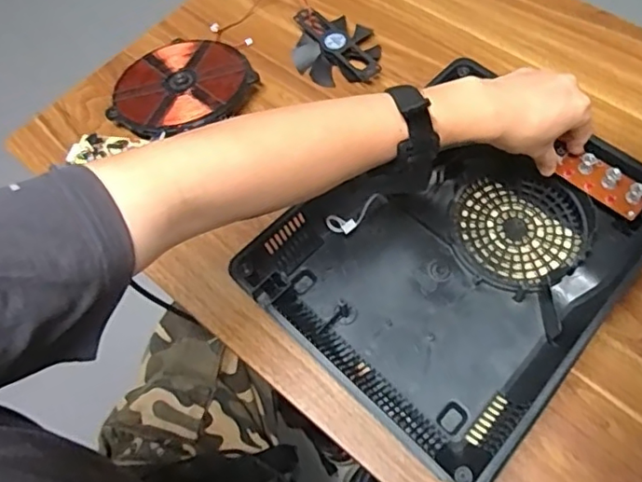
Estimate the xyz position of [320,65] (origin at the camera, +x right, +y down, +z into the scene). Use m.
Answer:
(-0.001, -0.214, 0.688)

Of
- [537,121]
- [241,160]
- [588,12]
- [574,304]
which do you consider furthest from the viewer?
[588,12]

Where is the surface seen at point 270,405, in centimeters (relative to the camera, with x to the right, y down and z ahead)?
(-6.1, 20.4, 75.5)

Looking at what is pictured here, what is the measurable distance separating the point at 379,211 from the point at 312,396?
0.185m

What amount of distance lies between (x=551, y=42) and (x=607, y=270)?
312mm

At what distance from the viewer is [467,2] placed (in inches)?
28.05

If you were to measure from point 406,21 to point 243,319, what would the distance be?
0.428 meters

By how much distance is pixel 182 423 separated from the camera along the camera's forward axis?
70.0 centimetres

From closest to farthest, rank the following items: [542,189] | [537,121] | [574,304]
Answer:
[537,121], [574,304], [542,189]

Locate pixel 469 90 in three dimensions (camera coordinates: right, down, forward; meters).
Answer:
(0.118, -0.119, 0.441)

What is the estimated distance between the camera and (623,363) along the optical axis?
507 millimetres

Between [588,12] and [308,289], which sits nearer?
[308,289]

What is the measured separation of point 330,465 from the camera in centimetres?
117.0

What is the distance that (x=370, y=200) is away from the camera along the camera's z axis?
57.3 cm

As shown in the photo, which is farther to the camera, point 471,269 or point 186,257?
point 186,257

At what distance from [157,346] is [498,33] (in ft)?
1.953

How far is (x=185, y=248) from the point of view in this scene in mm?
606

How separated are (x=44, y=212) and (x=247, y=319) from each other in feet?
0.871

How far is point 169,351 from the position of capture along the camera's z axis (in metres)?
0.750

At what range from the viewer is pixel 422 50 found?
691mm

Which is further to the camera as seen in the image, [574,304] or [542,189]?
[542,189]

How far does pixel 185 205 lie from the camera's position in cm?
36.5

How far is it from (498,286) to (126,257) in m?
0.332
